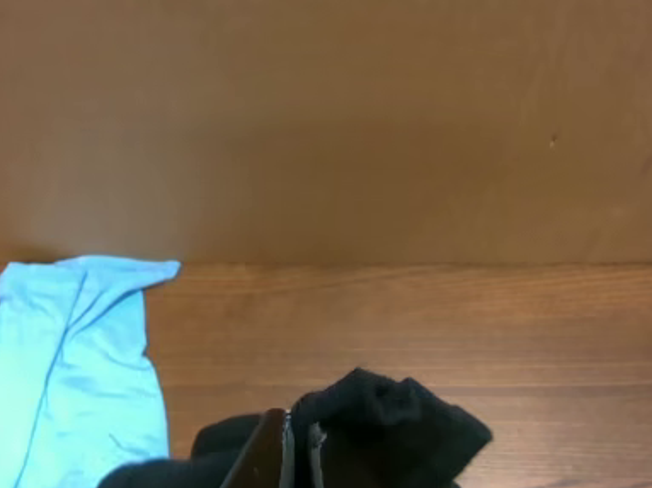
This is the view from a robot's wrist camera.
Which is closer: the point at x=181, y=45, the point at x=137, y=187?
Answer:
the point at x=181, y=45
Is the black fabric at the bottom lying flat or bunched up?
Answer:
The black fabric is bunched up into a raised heap.
camera to the point at x=600, y=99 distance pls
Answer:
18.4 inches
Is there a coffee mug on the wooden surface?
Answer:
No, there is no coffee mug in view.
What's the range from the camera to the blue tee located at x=70, y=386?
Answer:
24.0 inches
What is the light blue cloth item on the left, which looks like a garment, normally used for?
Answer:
A garment like that is normally worn as clothing.
